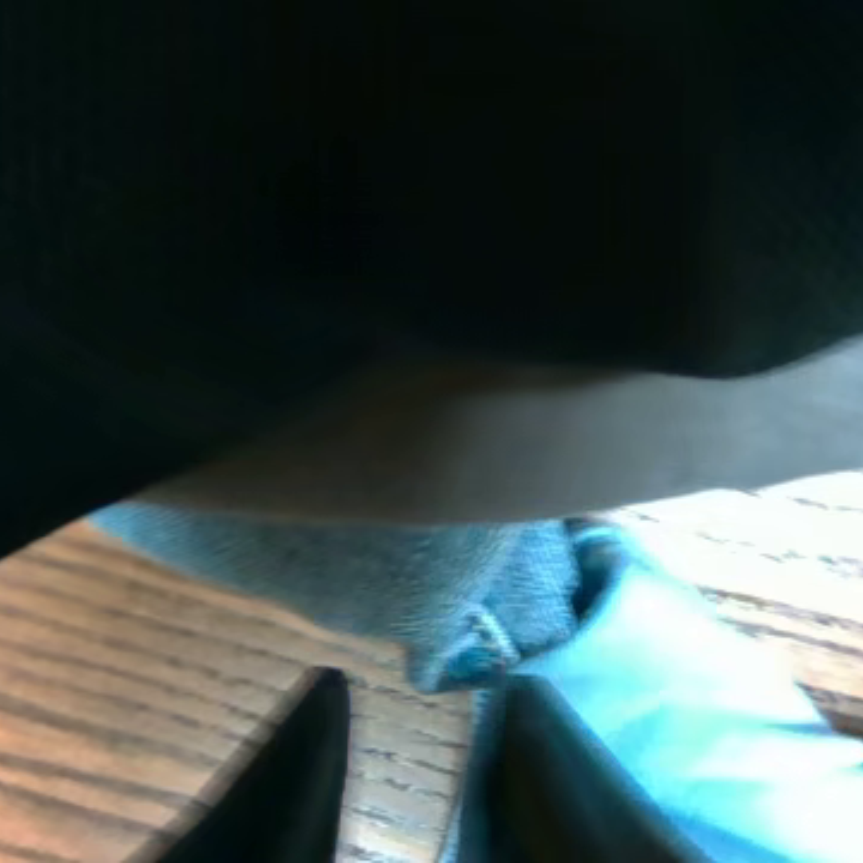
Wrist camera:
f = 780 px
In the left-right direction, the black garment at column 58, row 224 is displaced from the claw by 2 cm to the left.
